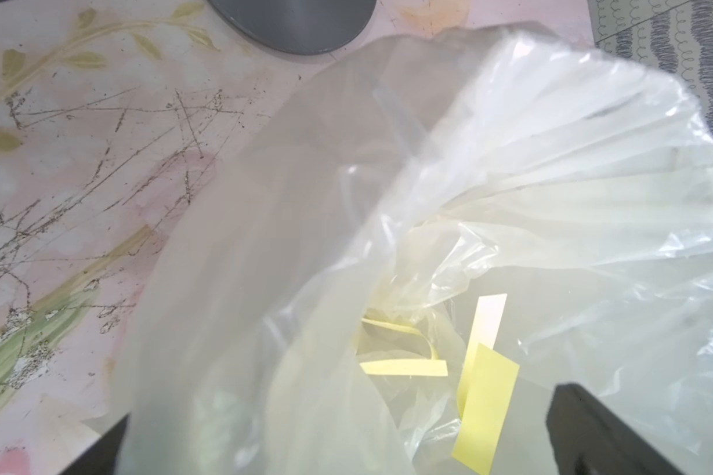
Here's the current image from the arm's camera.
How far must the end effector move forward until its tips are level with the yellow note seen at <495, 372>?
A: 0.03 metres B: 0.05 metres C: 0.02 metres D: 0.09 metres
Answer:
D
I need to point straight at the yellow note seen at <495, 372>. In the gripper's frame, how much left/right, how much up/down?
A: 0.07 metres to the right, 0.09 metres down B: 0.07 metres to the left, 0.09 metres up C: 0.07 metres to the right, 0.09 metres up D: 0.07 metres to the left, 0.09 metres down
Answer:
A
